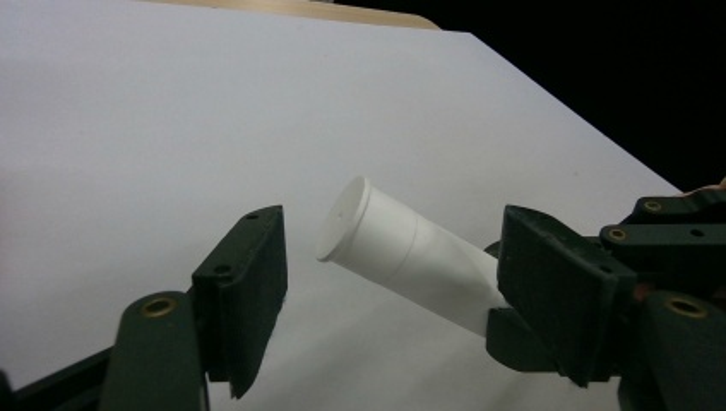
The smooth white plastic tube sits 10.0 cm from the camera.
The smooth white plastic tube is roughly 2.3 cm across.
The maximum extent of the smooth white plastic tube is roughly 5.6 cm.
